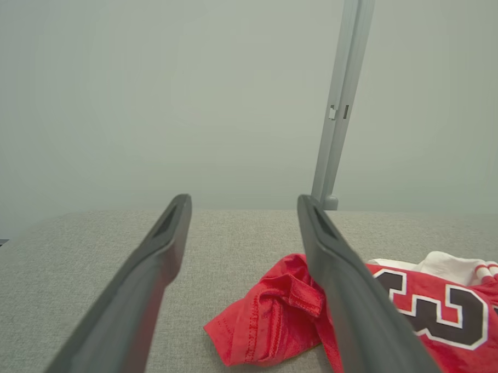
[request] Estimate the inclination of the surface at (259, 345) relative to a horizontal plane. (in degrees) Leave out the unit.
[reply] 62
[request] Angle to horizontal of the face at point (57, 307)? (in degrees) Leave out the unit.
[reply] 0
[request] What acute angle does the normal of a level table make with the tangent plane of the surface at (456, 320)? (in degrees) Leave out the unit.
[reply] 53
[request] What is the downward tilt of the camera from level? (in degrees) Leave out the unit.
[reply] 25
